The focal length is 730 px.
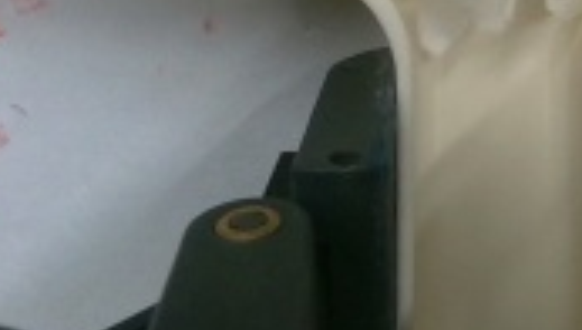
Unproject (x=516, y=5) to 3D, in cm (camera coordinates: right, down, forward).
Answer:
(2.8, -2.0, 8.8)

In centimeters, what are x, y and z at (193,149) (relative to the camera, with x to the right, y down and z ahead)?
(-1.3, -0.2, 11.3)

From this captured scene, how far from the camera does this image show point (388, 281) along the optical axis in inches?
2.91

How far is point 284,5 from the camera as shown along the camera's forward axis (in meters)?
0.109

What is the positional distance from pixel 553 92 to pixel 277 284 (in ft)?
0.155

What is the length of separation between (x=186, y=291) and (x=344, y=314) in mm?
18

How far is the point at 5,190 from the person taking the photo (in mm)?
120

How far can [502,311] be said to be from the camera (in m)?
0.091

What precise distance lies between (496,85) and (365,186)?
31mm

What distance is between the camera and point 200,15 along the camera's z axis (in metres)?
0.112

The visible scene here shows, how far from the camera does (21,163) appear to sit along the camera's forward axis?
0.119 meters

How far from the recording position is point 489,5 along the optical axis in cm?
8.8

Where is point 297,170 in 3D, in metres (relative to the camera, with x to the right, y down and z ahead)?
(0.001, 0.000, 0.071)

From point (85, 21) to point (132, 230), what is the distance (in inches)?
1.24

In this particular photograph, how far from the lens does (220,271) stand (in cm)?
6.4

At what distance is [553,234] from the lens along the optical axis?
89 mm

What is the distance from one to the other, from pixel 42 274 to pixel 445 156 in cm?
6.5

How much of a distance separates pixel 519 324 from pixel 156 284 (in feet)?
0.180
